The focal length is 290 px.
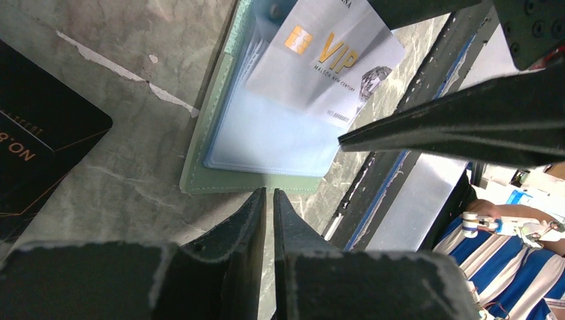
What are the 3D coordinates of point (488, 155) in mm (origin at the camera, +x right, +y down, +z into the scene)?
(84, -3, 116)

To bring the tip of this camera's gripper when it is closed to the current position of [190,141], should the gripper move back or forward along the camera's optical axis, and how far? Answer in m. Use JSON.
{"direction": "back", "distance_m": 0.032}

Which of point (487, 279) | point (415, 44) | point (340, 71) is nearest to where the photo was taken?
point (340, 71)

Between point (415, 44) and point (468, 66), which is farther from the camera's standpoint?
point (468, 66)

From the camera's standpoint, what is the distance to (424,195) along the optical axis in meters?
0.471

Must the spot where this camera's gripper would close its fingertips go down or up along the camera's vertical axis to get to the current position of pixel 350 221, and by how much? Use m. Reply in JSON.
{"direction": "down", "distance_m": 0.040}

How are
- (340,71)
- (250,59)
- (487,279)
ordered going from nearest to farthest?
(250,59) < (340,71) < (487,279)

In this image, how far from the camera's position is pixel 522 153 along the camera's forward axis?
0.371 ft

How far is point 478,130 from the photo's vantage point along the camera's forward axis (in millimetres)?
85

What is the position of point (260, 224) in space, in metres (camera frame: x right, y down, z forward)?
(-0.008, 0.025, 0.113)

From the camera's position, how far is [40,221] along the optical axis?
0.091 m

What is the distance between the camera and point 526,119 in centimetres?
7.4

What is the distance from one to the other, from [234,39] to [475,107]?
0.274ft

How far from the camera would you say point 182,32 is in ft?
0.319

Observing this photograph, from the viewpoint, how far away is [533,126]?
74 mm

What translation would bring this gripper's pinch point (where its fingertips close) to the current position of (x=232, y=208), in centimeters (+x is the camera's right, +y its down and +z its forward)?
(-2.0, 0.7, 0.5)

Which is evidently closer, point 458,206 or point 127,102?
point 127,102

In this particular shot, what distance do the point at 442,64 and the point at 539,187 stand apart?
873mm

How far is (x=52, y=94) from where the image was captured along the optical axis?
2.91 inches

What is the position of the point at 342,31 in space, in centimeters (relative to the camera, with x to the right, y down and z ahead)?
(2.6, -5.5, 12.1)

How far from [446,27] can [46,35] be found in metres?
0.287

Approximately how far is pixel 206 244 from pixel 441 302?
6.1 cm

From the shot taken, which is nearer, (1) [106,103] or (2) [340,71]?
(1) [106,103]

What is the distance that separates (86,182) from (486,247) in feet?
3.737

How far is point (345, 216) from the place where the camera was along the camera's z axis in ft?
0.887

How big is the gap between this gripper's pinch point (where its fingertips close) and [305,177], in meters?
0.035
